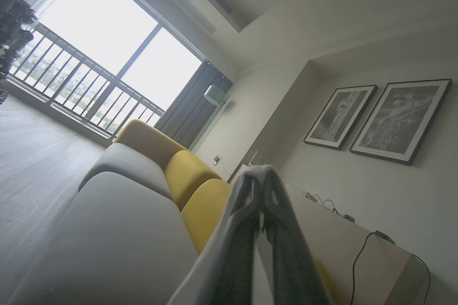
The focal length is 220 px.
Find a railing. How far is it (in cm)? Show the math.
Position in the image: (79, 87)
Edge pixels: (69, 112), (101, 67)
Span in the image = sqrt((101 - 69)^2 + (112 - 67)^2) = 55 px
Actual span ≈ 79.4 cm
Depth = focal length * actual span / span in the image = 220 * 79.4 / 55 = 317.6 cm
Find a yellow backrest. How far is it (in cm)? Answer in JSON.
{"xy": [203, 211], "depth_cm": 137.4}
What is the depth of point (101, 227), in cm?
75.0
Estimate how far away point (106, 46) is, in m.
3.085
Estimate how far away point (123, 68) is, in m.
3.229
